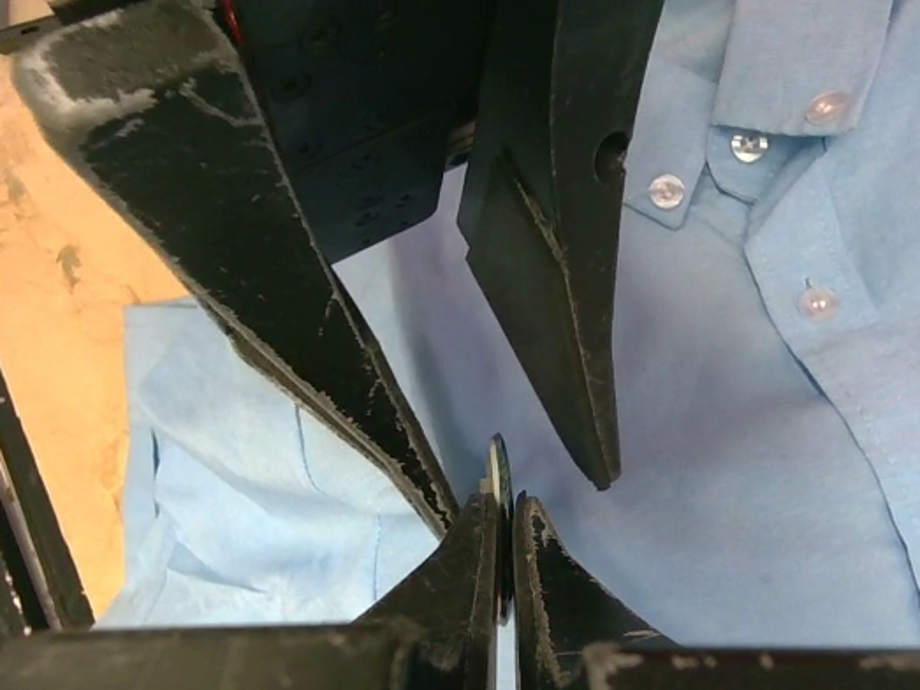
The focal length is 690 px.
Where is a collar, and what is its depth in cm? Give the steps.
Pixel: (803, 51)
Edges: (727, 46), (875, 72)
Span in the image = sqrt((875 - 727)^2 + (72 - 46)^2) = 150 px
Physical span ≈ 4.7 cm
Depth = focal length * physical span / span in the image = 690 * 4.7 / 150 = 21.6 cm
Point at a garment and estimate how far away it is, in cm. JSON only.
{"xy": [838, 347], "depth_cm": 22.5}
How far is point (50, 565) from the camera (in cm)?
36.0
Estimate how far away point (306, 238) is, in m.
0.102
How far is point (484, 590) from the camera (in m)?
0.093
